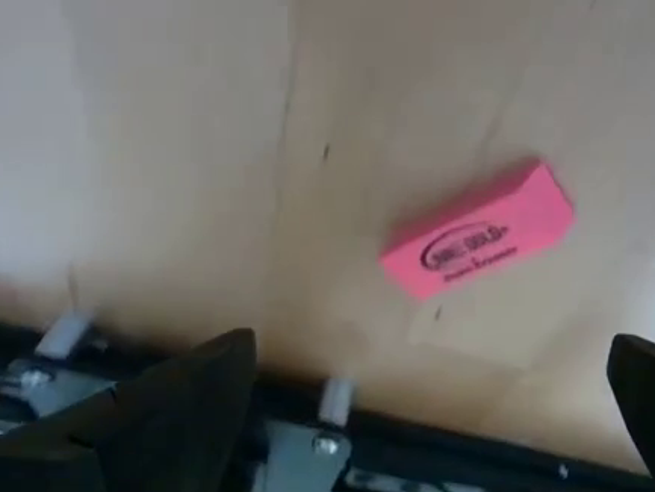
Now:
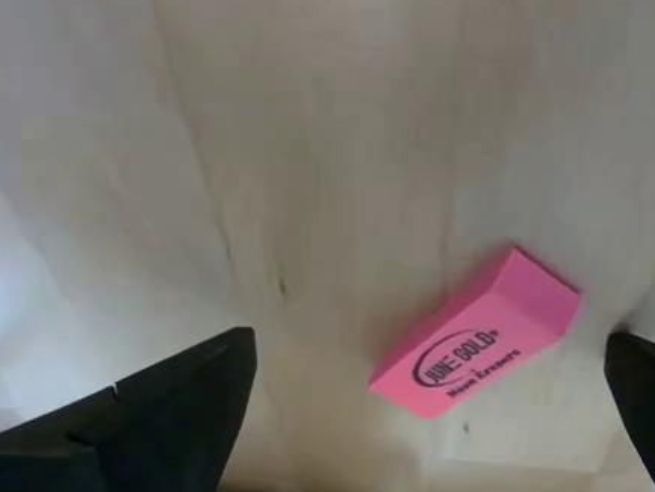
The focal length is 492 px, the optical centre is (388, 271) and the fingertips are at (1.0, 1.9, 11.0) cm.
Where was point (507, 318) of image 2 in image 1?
[519, 219]
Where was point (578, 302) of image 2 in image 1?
[573, 215]
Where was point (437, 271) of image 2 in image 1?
[470, 169]
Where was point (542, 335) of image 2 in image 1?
[542, 237]
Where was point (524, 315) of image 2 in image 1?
[535, 219]
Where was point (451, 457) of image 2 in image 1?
[414, 341]
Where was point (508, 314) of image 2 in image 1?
[521, 215]
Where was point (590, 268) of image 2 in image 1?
[591, 191]
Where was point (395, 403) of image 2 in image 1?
[393, 280]
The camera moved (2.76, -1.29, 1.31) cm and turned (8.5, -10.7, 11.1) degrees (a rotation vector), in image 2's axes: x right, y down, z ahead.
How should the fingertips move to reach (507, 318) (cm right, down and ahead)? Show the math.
Match in image 1: (519, 219)
Lens distortion: small
Without the rotation = (519, 219) rotated by (-8.5, 10.7, -11.1) degrees = (615, 256)
Disparity in x = 615 - 507 = 108 px
Pixels from centre = 615 - 388 = 227 px
Depth = (focal length * move right - pixels from centre * move ahead) / disparity = (492 * 2.76 - 227 * 1.31) / 108 = (1357.92 - 297.37) / 108 = 1060.55 / 108 = 9.8 cm
Right of the camera = (x - centre x) * depth / focal length = (507 - 388) * 9.8 / 492 = 2.4 cm
Down from the camera = (y - centre y) * depth / focal length = (318 - 271) * 9.8 / 492 = 0.9 cm
Offset = (right, down, depth) - fingertips = (2.4, 0.9, 9.8) - (1.0, 1.9, 11.0) = (1.4, -1.0, -1.2) cm
Between the fingers? maybe
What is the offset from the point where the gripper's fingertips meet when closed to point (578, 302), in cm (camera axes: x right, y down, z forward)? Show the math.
Match in image 1: (573, 215)
Lens distortion: small
Without the rotation = (573, 215) rotated by (-8.5, 10.7, -11.1) degrees = (675, 240)
Disparity in x = 675 - 578 = 97 px
Pixels from centre = 675 - 388 = 287 px
Depth = (focal length * move right - pixels from centre * move ahead) / disparity = (492 * 2.76 - 287 * 1.31) / 97 = (1357.92 - 375.97) / 97 = 981.95 / 97 = 10.1 cm
Right of the camera = (x - centre x) * depth / focal length = (578 - 388) * 10.1 / 492 = 3.9 cm
Down from the camera = (y - centre y) * depth / focal length = (302 - 271) * 10.1 / 492 = 0.6 cm
Offset = (right, down, depth) - fingertips = (3.9, 0.6, 10.1) - (1.0, 1.9, 11.0) = (2.9, -1.3, -0.9) cm
Between the fingers? maybe
